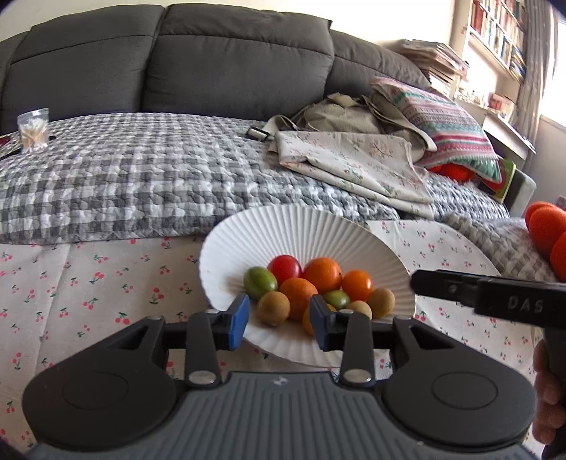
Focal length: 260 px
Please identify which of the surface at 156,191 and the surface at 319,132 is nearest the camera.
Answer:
surface at 156,191
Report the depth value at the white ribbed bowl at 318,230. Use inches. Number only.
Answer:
12.7
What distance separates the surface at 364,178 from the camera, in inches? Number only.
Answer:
16.3
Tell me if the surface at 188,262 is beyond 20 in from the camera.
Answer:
no
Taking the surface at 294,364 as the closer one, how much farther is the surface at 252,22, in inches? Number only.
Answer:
17.0
